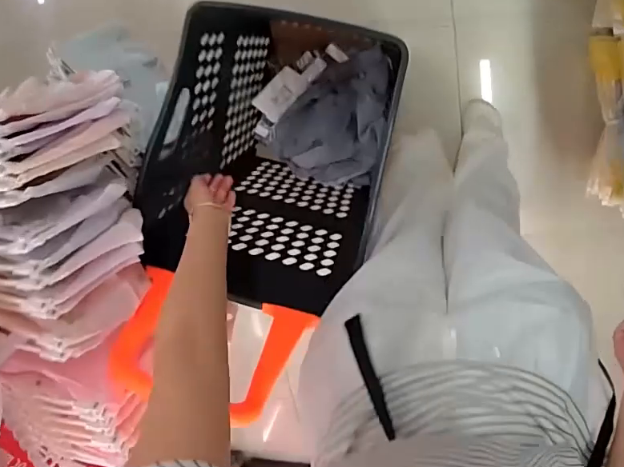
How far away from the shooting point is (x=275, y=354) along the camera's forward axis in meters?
0.674

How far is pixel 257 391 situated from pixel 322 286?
0.842ft

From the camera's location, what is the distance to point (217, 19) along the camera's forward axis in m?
0.827

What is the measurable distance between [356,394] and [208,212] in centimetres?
27.8

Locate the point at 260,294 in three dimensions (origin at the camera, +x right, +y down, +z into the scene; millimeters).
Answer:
(-81, 95, 763)

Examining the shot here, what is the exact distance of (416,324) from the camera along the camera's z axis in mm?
542

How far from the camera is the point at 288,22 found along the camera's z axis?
103.6 centimetres

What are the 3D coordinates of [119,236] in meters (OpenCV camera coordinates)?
(-0.261, 0.011, 0.630)

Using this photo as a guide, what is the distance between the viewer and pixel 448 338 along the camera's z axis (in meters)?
0.525

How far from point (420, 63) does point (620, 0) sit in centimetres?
51.6

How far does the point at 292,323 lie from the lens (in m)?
0.738

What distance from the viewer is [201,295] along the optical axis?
0.481 meters

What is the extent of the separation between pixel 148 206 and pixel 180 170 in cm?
12.4

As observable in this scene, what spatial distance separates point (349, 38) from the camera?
1.010 meters

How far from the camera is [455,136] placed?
3.954 ft

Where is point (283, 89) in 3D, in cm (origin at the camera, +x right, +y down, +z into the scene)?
(-7.1, -33.1, 110.2)
